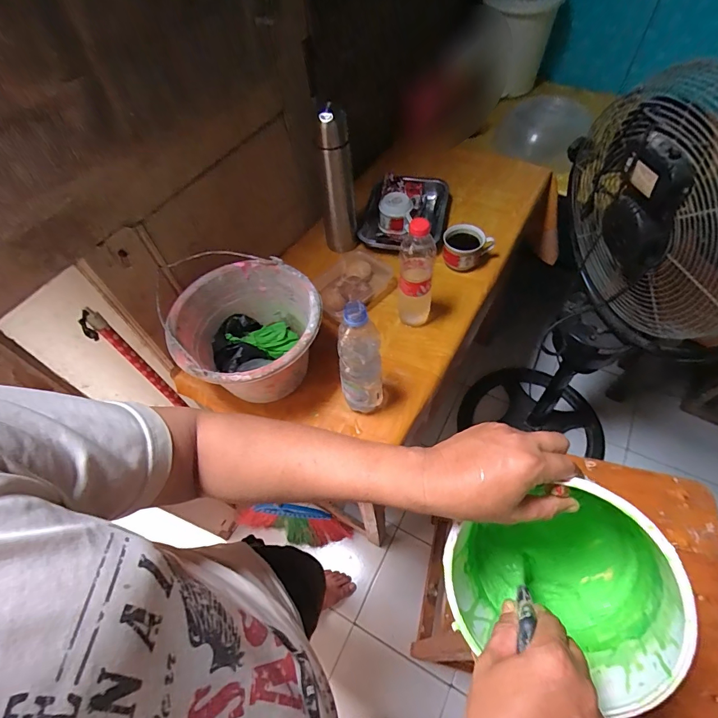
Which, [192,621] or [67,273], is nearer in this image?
[192,621]

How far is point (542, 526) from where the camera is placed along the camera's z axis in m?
0.496

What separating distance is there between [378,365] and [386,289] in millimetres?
303

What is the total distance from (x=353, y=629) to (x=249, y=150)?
1323 mm

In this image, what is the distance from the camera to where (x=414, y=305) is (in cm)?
81.7

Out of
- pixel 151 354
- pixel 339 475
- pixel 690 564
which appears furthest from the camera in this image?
pixel 151 354

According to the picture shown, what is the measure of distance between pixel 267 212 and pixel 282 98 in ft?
1.207

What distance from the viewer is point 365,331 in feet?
2.022

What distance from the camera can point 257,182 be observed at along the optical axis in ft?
3.315

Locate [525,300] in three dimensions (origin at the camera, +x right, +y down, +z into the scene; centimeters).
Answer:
(61.1, -21.2, 145.6)

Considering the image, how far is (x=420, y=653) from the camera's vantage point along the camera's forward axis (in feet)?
3.640

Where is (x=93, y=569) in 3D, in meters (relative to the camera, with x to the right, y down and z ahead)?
(-0.142, 0.113, 0.213)

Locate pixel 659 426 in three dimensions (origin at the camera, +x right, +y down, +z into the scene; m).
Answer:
(1.225, 0.273, 1.621)

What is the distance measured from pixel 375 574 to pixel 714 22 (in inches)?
84.79

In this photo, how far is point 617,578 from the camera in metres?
0.457

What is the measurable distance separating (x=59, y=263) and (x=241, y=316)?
0.948 feet

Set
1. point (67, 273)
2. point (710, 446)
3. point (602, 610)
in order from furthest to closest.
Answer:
point (710, 446)
point (67, 273)
point (602, 610)

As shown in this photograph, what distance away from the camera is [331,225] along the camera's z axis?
3.075 ft

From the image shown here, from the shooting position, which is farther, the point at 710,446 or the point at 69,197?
the point at 710,446

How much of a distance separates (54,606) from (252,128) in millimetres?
874

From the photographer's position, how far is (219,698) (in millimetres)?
247

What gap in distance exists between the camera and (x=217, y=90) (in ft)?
2.149

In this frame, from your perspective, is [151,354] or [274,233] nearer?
[151,354]
